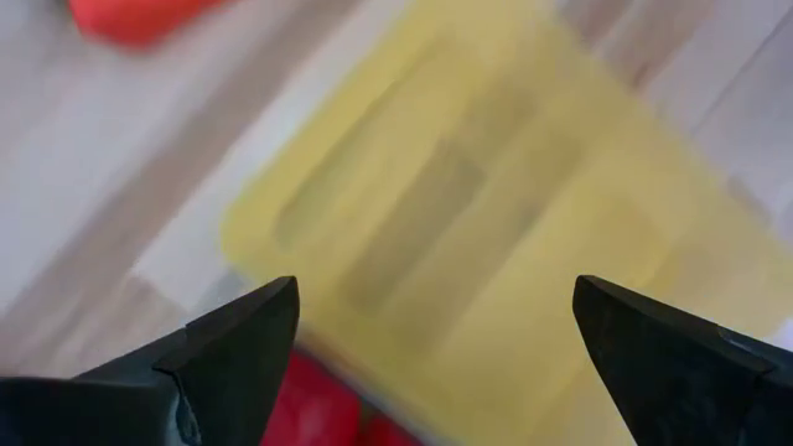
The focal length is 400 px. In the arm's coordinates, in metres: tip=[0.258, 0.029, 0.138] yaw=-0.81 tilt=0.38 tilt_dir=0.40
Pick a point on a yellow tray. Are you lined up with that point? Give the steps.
Yellow tray: at (497, 186)
Where the gripper would land: (385, 260)
Gap right in the picture ≈ 0.072 m
Gap up in the picture ≈ 0.046 m
Picture right, in the arm's axes = (cos(yaw), sin(yaw)) = (cos(-0.81), sin(-0.81)) = (0.689, -0.724)
Picture up, in the arm's axes = (-sin(yaw), cos(yaw)) = (0.724, 0.689)
Move = gap right * picture right + gap up * picture up = 0.072 * (0.689, -0.724) + 0.046 * (0.724, 0.689) = (0.083, -0.020) m
Goal = tip + move = (0.258, 0.029) + (0.083, -0.020) = (0.341, 0.009) m
Distance to move = sqrt(0.083^2 + (-0.020)^2) = 0.085 m
Lined up (within 0.02 m)? 0.085 >= 0.02, so no
